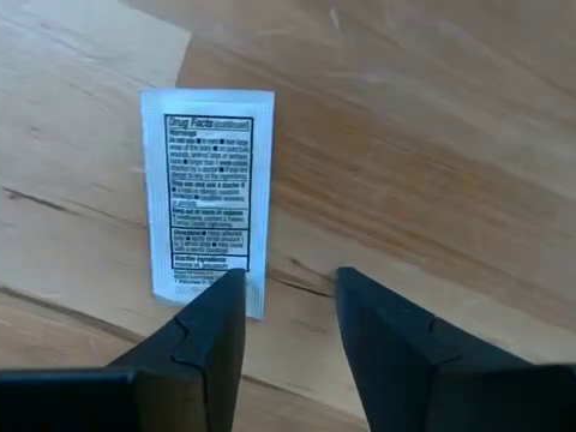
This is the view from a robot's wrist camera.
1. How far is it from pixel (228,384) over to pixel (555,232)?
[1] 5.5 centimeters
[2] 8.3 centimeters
2
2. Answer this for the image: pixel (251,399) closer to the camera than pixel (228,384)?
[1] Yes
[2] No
2
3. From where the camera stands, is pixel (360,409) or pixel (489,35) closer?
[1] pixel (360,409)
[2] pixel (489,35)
2
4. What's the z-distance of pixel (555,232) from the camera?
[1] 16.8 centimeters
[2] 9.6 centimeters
2
